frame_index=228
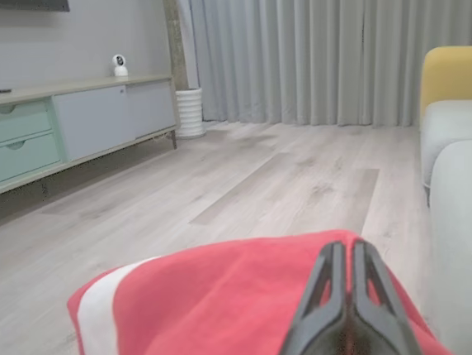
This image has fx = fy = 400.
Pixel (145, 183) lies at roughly 7.8 feet from the camera.
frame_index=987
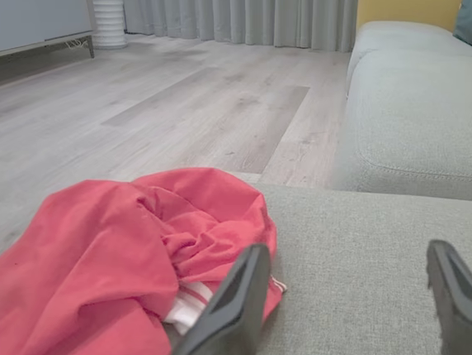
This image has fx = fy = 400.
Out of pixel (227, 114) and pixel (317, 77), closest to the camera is pixel (227, 114).
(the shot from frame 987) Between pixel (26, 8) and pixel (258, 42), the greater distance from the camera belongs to pixel (258, 42).
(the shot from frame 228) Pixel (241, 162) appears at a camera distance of 8.7 feet.
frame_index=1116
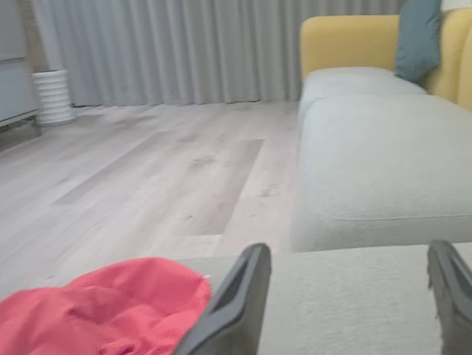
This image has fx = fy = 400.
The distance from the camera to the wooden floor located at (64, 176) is 7.0 feet.
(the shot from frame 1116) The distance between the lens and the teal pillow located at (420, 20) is 5.6 feet.
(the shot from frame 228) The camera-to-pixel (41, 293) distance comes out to 4.5 feet.
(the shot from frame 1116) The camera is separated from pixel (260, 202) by 5.1 feet.
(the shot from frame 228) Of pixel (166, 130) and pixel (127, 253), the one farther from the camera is pixel (166, 130).
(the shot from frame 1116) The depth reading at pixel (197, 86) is 12.8 feet.
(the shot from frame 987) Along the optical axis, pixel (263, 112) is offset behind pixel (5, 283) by 5.5 feet.
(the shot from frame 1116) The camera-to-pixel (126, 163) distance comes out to 7.4 feet.
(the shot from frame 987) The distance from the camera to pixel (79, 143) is 5.4 feet.
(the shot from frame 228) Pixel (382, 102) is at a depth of 11.5 feet.
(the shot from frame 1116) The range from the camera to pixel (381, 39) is 8.7 feet.
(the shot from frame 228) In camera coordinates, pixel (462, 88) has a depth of 8.0 feet.
